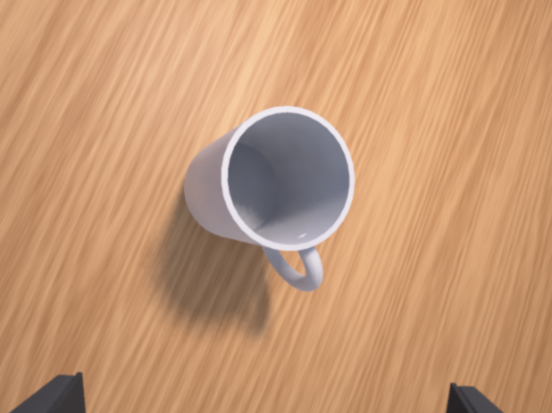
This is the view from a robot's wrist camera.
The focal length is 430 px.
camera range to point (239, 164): 31.6 centimeters.
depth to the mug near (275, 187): 32.6 centimeters.
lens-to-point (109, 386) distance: 28.6 centimeters.
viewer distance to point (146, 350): 29.5 centimeters.
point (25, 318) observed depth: 26.9 centimeters.
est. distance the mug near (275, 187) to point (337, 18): 15.2 centimeters.
